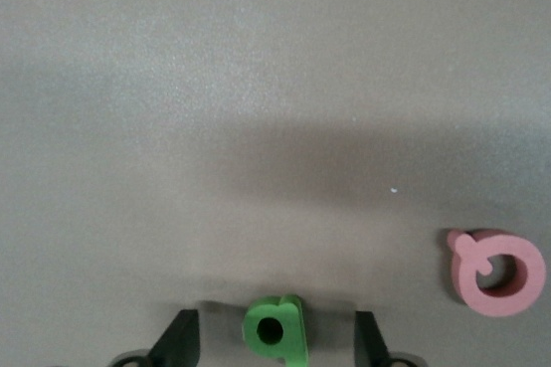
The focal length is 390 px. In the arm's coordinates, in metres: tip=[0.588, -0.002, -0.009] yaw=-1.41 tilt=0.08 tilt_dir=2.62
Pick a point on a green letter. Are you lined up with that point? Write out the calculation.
Green letter: pixel (275, 334)
Where the gripper would land: (275, 341)
Gap right in the picture ≈ 0.001 m
Gap up in the picture ≈ 0.005 m
Picture right, in the arm's axes = (cos(yaw), sin(yaw)) = (cos(-1.41), sin(-1.41)) = (0.160, -0.987)
Picture up, in the arm's axes = (-sin(yaw), cos(yaw)) = (0.987, 0.160)
Move = gap right × picture right + gap up × picture up = 0.001 × (0.160, -0.987) + 0.005 × (0.987, 0.160) = (0.005, 0.000) m
Target = tip + move = (0.588, -0.002) + (0.005, 0.000) = (0.593, -0.002) m
Distance to move = √(0.005² + 0.000²) = 0.005 m
Lined up (within 0.02 m)? 0.005 < 0.02, so yes
